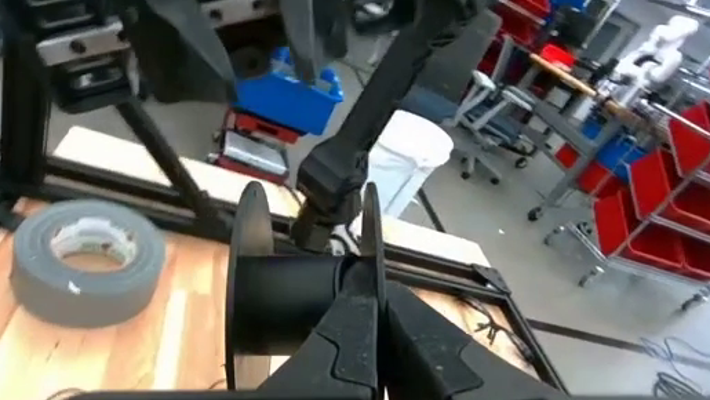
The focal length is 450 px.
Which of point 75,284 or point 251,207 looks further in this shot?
point 75,284

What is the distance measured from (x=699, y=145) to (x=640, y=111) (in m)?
0.612

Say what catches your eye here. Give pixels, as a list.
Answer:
- grey tape roll (86, 258)

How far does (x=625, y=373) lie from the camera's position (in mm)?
2339

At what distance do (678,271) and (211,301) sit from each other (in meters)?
3.529

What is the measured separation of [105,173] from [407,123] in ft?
5.083

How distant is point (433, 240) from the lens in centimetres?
84.6

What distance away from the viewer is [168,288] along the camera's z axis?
489 mm

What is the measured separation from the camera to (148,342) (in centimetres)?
42.5

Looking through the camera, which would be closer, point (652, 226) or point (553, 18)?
point (652, 226)

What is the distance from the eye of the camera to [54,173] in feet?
1.747

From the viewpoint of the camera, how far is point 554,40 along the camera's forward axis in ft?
13.494

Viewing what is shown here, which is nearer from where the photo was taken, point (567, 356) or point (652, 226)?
point (567, 356)

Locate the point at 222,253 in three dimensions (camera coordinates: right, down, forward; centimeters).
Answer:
(-17.4, 7.0, 57.4)

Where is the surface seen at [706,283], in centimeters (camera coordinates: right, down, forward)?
(253.3, 60.6, 327.6)

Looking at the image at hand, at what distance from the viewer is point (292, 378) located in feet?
0.194

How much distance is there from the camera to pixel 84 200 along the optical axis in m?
0.470

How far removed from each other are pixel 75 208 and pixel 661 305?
12.698 ft
